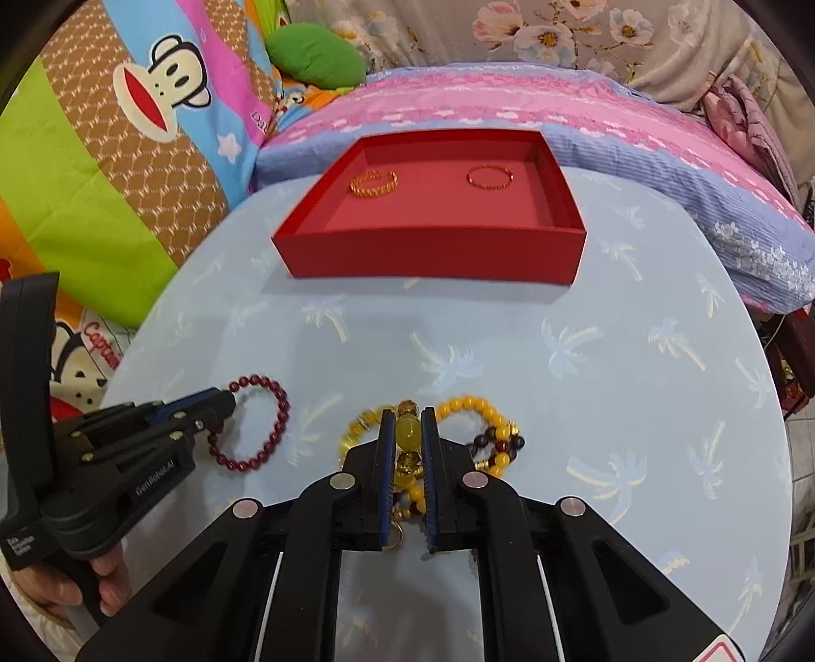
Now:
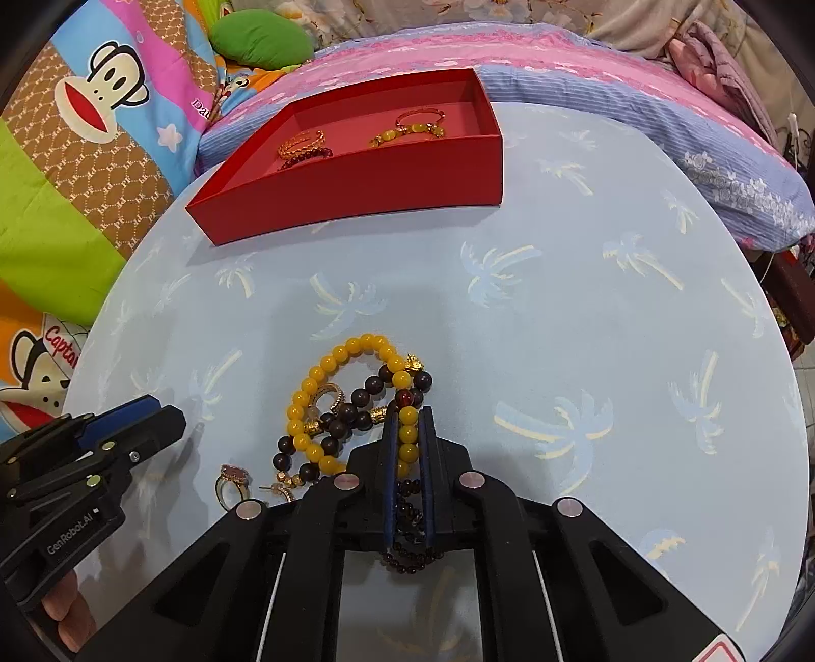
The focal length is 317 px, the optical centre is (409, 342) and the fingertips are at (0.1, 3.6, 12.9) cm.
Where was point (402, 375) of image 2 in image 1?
[504, 434]
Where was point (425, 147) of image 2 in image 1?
[516, 233]
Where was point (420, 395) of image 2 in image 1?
[514, 452]
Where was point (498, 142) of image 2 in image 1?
[582, 238]
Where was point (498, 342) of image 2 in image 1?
[571, 410]
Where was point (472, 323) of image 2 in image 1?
[552, 392]
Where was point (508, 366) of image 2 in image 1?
[577, 429]
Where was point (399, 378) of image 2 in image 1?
[501, 436]
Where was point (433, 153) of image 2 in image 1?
[523, 239]
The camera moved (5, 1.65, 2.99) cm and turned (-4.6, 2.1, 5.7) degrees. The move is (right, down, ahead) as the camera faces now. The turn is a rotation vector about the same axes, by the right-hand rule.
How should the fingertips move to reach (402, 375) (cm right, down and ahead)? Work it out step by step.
Match in image 1: (504, 434)
Lens distortion: small
Without the rotation = (504, 434) rotated by (4.6, -2.1, -5.7) degrees = (497, 397)
Shift in x = 497 - 402 = 95 px
Pixels from centre = 497 - 409 = 88 px
Depth = (focal length * move right - pixels from centre * move ahead) / shift = (317 * 5 - 88 * 2.99) / 95 = (1585 - 263.12) / 95 = 1321.88 / 95 = 13.9 cm
Right of the camera = (x - centre x) * depth / focal length = (402 - 409) * 13.9 / 317 = -0.3 cm
Down from the camera = (y - centre y) * depth / focal length = (375 - 342) * 13.9 / 317 = 1.4 cm
Offset = (right, down, depth) - fingertips = (-0.3, 1.4, 13.9) - (0.1, 3.6, 12.9) = (-0.4, -2.2, 1.0) cm
Is that point where the fingertips would close? no
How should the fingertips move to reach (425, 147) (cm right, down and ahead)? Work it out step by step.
Match in image 1: (516, 233)
Lens distortion: too large to triangulate
Depth by eye: about 15.3 cm
Right of the camera: about 0.9 cm
Down from the camera: about -11.0 cm
Offset = (right, down, depth) - fingertips = (0.9, -11.0, 15.3) - (0.1, 3.6, 12.9) = (0.8, -14.6, 2.4) cm
Is that point where the fingertips would close? no
